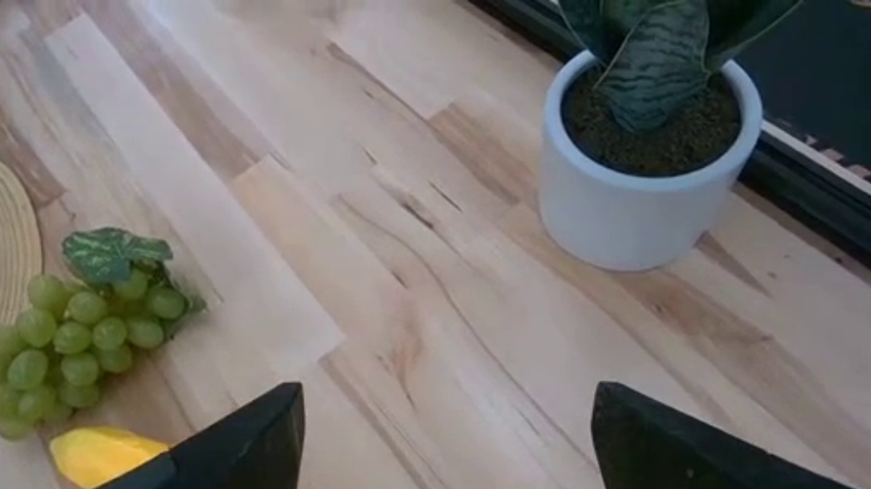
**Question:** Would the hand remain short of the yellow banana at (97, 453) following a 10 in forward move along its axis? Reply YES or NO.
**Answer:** NO

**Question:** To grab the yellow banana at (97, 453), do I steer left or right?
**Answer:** left

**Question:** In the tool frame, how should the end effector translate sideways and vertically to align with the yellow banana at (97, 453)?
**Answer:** left by 6.4 in and down by 4.2 in

